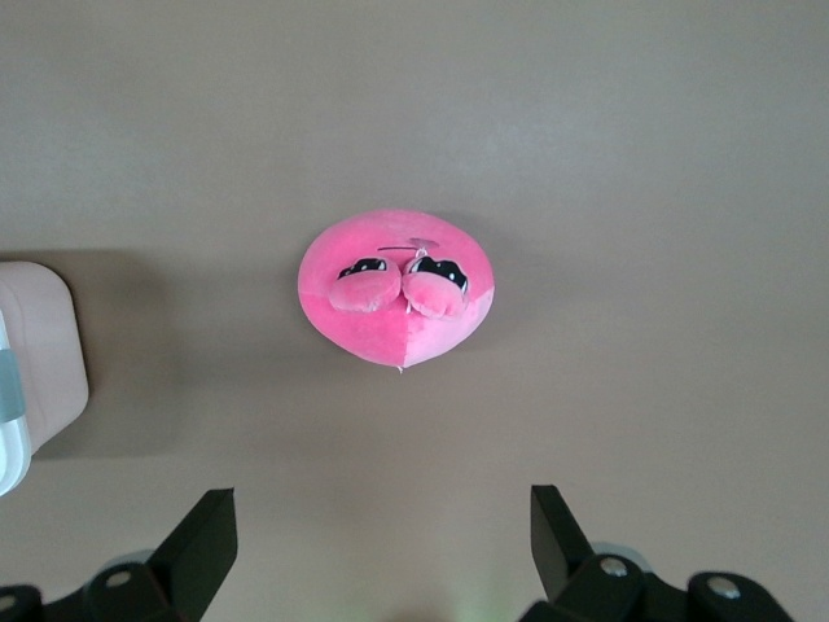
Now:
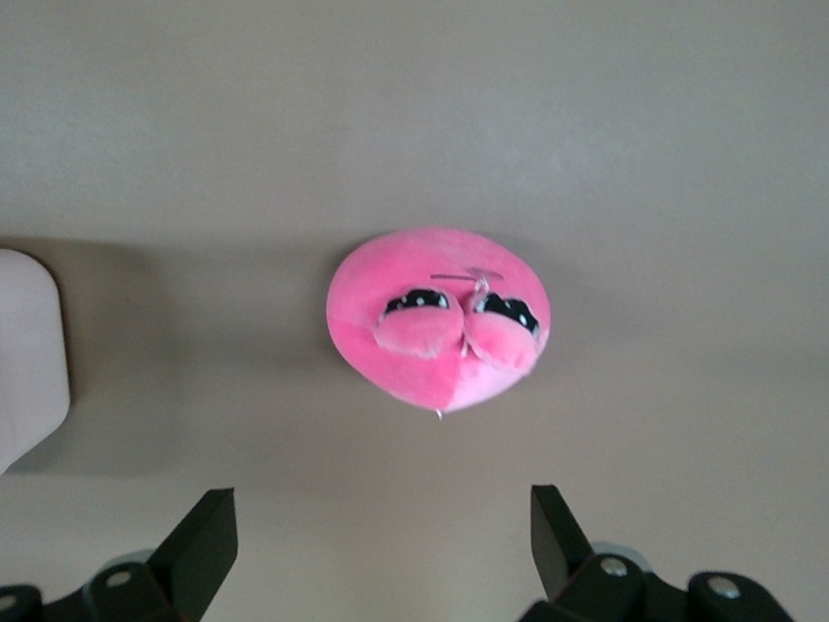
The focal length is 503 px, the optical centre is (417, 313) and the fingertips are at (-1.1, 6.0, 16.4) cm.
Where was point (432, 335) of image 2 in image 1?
[372, 292]
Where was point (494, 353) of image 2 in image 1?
[426, 304]
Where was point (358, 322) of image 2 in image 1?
[319, 293]
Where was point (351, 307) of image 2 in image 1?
[314, 282]
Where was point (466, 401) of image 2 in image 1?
[419, 353]
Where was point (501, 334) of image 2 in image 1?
[431, 289]
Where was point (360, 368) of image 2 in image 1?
[330, 335]
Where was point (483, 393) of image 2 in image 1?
[433, 345]
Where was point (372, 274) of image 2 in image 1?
[330, 251]
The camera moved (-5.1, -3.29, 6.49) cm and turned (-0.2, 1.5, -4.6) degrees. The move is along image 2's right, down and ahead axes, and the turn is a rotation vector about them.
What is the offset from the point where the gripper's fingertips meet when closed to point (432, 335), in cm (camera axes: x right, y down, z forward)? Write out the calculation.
Same point in image 1: (372, 292)
Lens distortion: small
Corrected for the turn = (372, 292) rotated by (0.2, -1.5, 4.6) degrees = (361, 286)
Shift in x = 361 - 432 = -71 px
Pixels from centre = 361 - 417 = -56 px
Depth = (focal length · move right - pixels from centre · move ahead) / shift = (503 · (-5.1) - (-56) · 6.49) / (-71) = (-2565.3 - (-363.44)) / (-71) = -2201.86 / (-71) = 31.0 cm
Right of the camera = (x - centre x) · depth / focal length = (432 - 417) · 31.0 / 503 = 0.9 cm
Down from the camera = (y - centre y) · depth / focal length = (335 - 313) · 31.0 / 503 = 1.4 cm
From the fingertips = (right, down, depth) - fingertips = (0.9, 1.4, 31.0) - (-1.1, 6.0, 16.4) = (2.0, -4.6, 14.6) cm
Would closing now pinch that exact spot? no
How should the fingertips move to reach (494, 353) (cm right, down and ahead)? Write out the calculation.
Same point in image 1: (426, 304)
Lens distortion: small
Corrected for the turn = (426, 304) rotated by (0.2, -1.5, 4.6) degrees = (414, 302)
Shift in x = 414 - 494 = -80 px
Pixels from centre = 414 - 417 = -3 px
Depth = (focal length · move right - pixels from centre · move ahead) / shift = (503 · (-5.1) - (-3) · 6.49) / (-80) = (-2565.3 - (-19.47)) / (-80) = -2545.83 / (-80) = 31.8 cm
Right of the camera = (x - centre x) · depth / focal length = (494 - 417) · 31.8 / 503 = 4.9 cm
Down from the camera = (y - centre y) · depth / focal length = (353 - 313) · 31.8 / 503 = 2.5 cm
From the fingertips = (right, down, depth) - fingertips = (4.9, 2.5, 31.8) - (-1.1, 6.0, 16.4) = (6.0, -3.5, 15.4) cm
Would closing now pinch that exact spot? no
